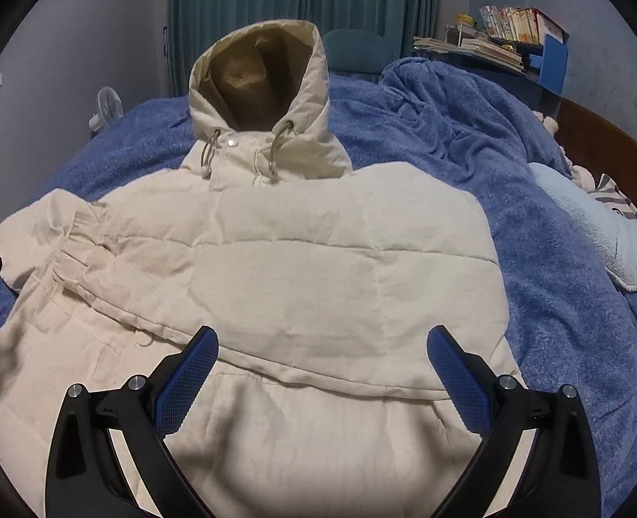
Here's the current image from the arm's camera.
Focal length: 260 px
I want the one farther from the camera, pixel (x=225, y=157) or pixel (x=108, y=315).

pixel (x=225, y=157)

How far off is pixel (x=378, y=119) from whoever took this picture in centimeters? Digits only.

51.7

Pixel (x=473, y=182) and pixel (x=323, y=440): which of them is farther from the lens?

pixel (x=473, y=182)

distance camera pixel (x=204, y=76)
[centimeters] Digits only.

31.8

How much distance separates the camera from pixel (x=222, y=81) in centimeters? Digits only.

33.0

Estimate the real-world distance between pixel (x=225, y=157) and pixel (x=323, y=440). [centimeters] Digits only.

32.3

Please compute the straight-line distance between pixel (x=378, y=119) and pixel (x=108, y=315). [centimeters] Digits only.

60.1

